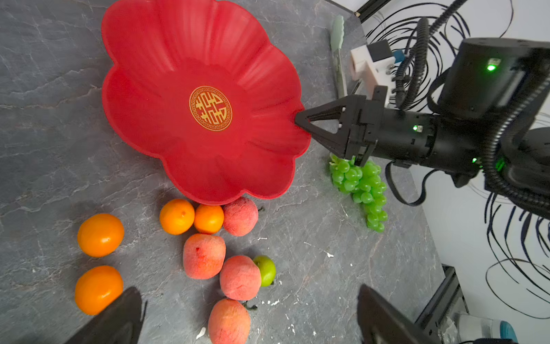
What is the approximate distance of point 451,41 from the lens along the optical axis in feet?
2.042

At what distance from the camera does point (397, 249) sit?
525 mm

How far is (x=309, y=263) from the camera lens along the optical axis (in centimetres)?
35.1

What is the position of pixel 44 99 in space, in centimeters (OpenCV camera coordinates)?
(-20.5, -6.0, 18.3)

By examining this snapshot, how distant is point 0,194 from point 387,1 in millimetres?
890

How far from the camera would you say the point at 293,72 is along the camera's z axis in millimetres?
338

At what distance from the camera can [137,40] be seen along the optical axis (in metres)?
0.218

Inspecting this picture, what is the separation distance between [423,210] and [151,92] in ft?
2.473

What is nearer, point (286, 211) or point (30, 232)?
point (30, 232)

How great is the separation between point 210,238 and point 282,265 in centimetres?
13.1

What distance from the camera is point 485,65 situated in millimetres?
221

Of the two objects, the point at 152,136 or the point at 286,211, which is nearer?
the point at 152,136

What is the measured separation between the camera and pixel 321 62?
507mm

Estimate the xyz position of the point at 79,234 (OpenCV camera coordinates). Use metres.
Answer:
(-0.153, 0.046, 0.167)

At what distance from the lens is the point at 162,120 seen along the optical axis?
0.792 feet

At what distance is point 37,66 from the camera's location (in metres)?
0.184

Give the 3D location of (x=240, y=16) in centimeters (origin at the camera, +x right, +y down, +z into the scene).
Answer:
(-4.8, -19.6, 30.1)

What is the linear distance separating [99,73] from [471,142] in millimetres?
388

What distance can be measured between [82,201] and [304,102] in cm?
36.2

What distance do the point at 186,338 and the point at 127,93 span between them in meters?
0.228

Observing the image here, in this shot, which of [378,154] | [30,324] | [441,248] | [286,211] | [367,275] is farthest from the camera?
[441,248]

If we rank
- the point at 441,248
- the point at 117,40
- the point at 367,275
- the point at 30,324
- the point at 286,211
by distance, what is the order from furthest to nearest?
1. the point at 441,248
2. the point at 367,275
3. the point at 286,211
4. the point at 117,40
5. the point at 30,324
